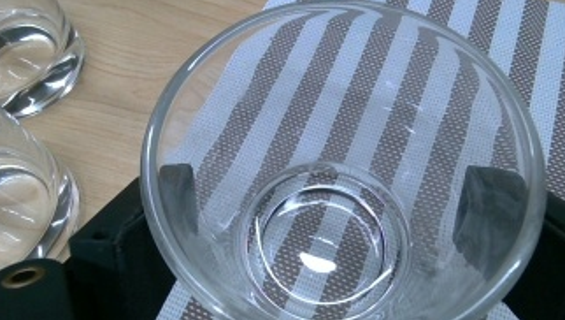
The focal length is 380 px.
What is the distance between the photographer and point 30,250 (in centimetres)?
14.6

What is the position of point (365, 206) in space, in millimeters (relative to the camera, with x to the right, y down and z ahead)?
(30, 17, 134)

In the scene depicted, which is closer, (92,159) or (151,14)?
(92,159)

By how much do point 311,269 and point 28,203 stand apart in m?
0.12

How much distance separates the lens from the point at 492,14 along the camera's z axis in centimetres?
19.5

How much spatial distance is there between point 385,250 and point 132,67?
15.2 centimetres

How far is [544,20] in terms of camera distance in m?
0.19

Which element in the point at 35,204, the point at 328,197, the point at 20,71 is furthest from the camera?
the point at 20,71

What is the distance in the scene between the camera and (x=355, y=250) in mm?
134

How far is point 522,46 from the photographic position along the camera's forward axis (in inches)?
7.26

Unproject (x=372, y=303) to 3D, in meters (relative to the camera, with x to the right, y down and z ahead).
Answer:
(0.028, 0.045, 0.117)

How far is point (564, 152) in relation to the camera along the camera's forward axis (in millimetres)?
157

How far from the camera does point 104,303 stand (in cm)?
6.6

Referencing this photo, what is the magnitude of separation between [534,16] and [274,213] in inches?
6.73

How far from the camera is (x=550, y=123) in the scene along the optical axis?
6.45 inches

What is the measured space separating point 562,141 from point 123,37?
218 millimetres
